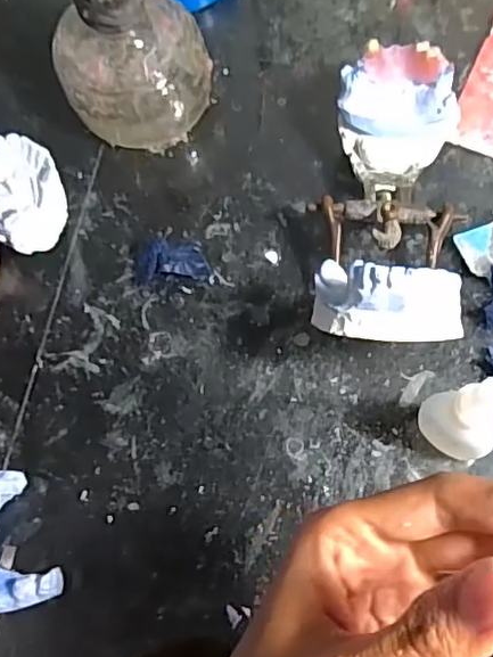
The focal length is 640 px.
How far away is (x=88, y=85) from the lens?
33.8cm

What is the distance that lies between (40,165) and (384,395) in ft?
0.694

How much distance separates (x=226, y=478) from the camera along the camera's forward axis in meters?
0.304

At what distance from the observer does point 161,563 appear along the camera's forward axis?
29.2 cm

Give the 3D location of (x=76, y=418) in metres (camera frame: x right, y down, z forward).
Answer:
(-0.082, 0.046, 0.323)

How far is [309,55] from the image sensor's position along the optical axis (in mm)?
383

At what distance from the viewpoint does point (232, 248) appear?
345 mm

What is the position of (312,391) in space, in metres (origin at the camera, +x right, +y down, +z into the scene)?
(0.033, 0.032, 0.312)

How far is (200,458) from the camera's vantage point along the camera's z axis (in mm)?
309

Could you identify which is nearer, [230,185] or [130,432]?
[130,432]

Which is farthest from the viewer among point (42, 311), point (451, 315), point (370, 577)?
point (42, 311)

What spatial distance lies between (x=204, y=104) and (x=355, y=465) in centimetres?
21.1

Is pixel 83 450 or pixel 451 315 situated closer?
pixel 451 315

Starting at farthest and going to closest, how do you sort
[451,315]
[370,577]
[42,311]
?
[42,311] > [451,315] > [370,577]

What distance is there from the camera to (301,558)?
17.7cm

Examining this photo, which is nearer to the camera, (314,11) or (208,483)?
(208,483)

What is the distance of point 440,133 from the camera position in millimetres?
326

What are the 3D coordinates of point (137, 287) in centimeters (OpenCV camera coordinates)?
(-5.5, -2.0, 34.4)

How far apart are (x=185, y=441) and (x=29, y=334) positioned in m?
0.099

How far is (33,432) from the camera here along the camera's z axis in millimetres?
324

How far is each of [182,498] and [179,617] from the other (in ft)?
0.177

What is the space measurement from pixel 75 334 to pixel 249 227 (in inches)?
4.18

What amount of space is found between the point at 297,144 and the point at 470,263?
0.118m
